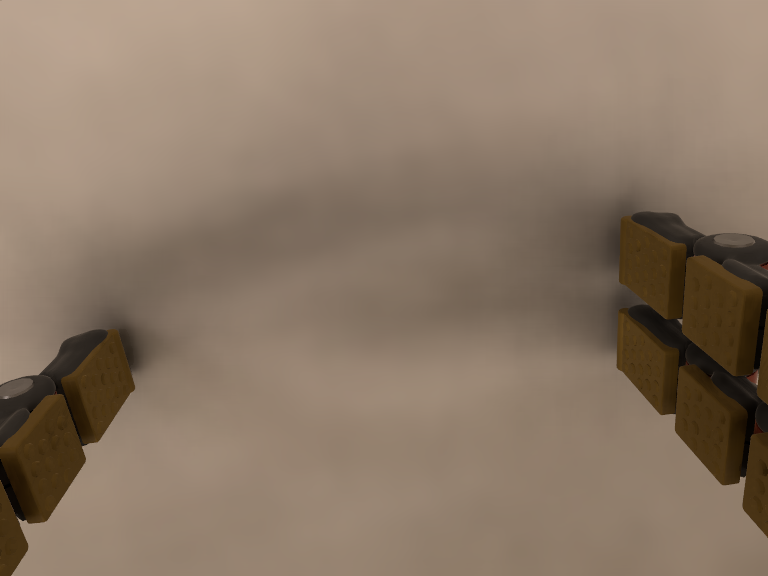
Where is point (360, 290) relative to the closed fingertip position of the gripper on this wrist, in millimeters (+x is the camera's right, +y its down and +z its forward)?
(-3, -9, 3)

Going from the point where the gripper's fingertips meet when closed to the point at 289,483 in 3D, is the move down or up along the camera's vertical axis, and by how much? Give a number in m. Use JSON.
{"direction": "down", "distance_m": 0.051}

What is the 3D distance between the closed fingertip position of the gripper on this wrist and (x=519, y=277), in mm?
43

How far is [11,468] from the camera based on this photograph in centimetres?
11.8

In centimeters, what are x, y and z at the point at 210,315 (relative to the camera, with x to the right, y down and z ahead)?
(-4.8, 0.8, 17.1)

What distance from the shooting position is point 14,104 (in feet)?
0.487

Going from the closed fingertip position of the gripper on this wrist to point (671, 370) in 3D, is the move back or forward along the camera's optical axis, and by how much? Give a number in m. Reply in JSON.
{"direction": "back", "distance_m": 0.021}

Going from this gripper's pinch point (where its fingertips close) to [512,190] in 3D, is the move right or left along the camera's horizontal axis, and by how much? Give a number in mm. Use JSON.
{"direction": "right", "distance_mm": 37}

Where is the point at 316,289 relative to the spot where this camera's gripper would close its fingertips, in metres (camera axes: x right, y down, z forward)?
(-0.015, -0.010, 0.002)

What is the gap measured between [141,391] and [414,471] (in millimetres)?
85

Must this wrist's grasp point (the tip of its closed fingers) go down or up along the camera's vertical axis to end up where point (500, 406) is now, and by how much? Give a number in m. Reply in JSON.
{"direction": "down", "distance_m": 0.026}

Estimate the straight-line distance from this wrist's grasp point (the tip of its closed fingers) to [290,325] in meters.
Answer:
0.024

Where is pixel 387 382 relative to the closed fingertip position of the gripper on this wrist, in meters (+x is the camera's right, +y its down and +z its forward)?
(0.004, 0.018, 0.014)

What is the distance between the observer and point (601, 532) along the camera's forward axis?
20.9 cm

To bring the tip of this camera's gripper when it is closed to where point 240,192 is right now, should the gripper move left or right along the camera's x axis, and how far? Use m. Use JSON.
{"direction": "left", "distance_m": 0.034}

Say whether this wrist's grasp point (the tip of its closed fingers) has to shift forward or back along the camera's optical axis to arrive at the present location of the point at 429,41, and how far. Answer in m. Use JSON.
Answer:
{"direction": "back", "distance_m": 0.020}

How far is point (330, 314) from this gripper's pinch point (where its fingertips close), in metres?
0.013

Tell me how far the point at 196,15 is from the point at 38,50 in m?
0.038

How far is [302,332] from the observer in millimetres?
175
